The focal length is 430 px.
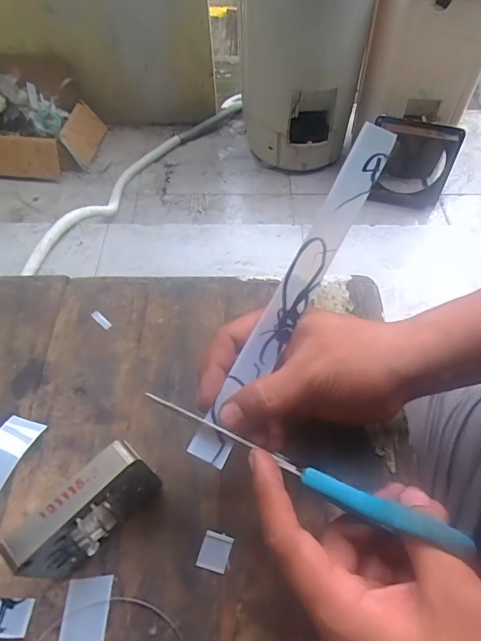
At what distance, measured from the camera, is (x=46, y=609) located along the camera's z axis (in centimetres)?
27.2

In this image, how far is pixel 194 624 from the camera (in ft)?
0.859

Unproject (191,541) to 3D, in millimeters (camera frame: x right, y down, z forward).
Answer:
(-31, 143, 285)

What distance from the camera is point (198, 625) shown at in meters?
0.261

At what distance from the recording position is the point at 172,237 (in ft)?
4.387

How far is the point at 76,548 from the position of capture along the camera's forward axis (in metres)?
0.264

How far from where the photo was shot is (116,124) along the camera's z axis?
200.6cm

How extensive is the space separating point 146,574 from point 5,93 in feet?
7.011

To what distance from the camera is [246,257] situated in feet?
4.171

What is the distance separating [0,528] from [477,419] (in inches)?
17.06

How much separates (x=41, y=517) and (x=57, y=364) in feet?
0.494

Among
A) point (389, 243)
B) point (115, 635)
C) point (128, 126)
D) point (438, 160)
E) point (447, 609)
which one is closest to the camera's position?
point (447, 609)

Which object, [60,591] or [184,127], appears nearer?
[60,591]

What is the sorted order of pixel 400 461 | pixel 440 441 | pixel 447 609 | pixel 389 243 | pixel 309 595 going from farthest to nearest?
pixel 389 243 → pixel 440 441 → pixel 400 461 → pixel 309 595 → pixel 447 609

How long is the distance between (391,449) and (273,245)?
3.450 ft

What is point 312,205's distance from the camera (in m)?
1.710

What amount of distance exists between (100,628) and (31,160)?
1867 millimetres

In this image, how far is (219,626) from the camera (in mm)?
261

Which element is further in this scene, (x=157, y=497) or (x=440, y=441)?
(x=440, y=441)

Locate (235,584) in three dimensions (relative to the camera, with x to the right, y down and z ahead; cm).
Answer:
(-0.2, 16.3, 27.1)

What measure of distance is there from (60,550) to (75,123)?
1919mm

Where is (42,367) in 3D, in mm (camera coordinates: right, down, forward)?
(-154, 36, 355)

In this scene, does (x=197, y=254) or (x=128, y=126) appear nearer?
(x=197, y=254)
